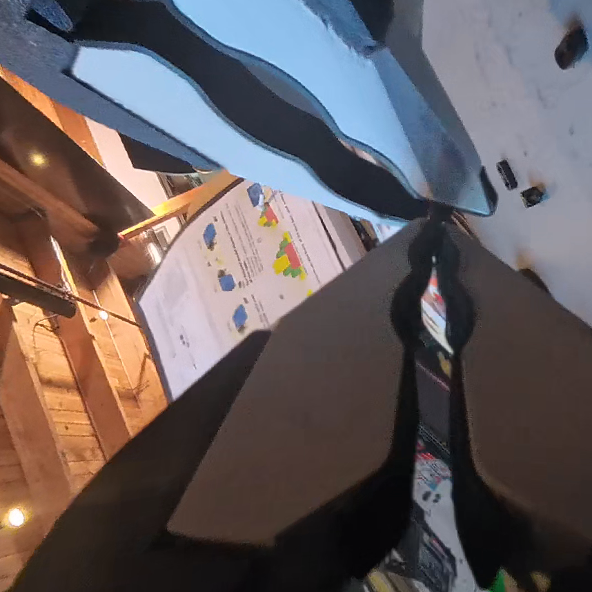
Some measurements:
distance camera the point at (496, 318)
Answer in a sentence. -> The z-distance from the camera to the point at (496, 318) is 9.2 centimetres.
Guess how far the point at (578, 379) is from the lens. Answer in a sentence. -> The picture puts the point at (578, 379) at a depth of 7.7 centimetres.
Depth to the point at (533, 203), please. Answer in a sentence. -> From where the picture was taken, the point at (533, 203) is about 23.5 centimetres away.
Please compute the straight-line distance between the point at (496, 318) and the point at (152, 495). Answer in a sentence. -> The distance from the point at (496, 318) to the point at (152, 495) is 5.8 centimetres.
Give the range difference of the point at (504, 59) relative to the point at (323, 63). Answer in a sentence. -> The offset in depth of the point at (504, 59) relative to the point at (323, 63) is 9.6 centimetres.
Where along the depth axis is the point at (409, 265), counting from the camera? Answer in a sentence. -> The point at (409, 265) appears at a camera distance of 11.1 centimetres.
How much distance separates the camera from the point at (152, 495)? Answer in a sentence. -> The distance from the camera to the point at (152, 495) is 7.6 centimetres.
